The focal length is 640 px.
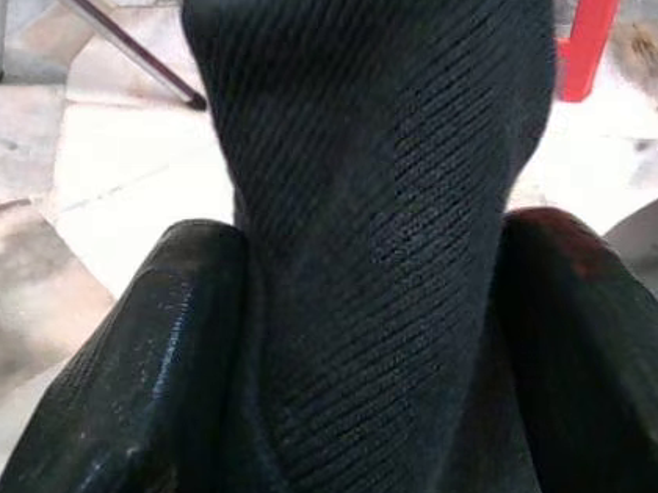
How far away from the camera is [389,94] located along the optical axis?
2.62 inches

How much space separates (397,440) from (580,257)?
0.032 meters

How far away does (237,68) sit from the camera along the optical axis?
0.072 meters

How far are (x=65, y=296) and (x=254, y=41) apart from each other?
93.5 cm

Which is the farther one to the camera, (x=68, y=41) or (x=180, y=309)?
(x=68, y=41)

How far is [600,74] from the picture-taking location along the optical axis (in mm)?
1054

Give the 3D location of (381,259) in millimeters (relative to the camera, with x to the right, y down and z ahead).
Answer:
(5, 1, 67)

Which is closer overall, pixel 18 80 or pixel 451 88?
pixel 451 88

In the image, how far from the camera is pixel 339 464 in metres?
0.067

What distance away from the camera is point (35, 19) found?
1141 mm

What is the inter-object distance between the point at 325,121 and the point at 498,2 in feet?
0.073

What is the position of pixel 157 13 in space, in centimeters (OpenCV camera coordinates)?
(-31.6, -43.0, 113.5)

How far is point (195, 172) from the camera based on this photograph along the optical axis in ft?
3.264

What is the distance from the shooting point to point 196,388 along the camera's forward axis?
0.207 ft

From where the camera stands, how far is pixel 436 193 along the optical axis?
0.217 feet

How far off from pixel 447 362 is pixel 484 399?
19mm

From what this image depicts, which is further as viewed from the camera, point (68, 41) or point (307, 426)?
point (68, 41)

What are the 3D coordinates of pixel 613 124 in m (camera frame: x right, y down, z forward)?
(0.461, -0.199, 1.014)

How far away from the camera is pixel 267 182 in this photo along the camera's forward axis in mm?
76

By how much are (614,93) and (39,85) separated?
3.219 ft

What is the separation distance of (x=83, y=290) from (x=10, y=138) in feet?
1.047
